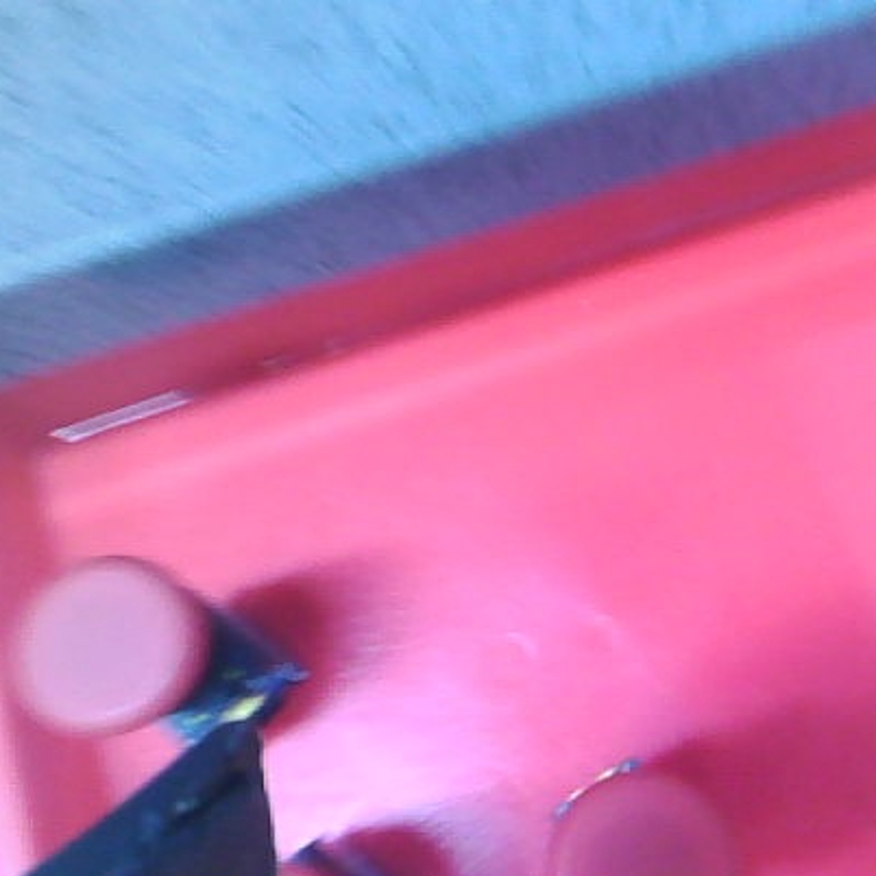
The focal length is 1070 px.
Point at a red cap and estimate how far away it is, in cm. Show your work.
Location: (110, 652)
Endpoints: (16, 646), (208, 646)
Apparent size = 208 − 16 = 192 px
Actual size ≈ 4.0 cm
Distance from the camera = focal length × actual size / apparent size = 1070 × 4.0 / 192 = 22.3 cm
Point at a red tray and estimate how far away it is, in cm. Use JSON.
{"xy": [585, 489], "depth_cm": 31.5}
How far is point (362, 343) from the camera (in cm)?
31.5
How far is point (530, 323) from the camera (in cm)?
32.8
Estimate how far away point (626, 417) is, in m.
0.321
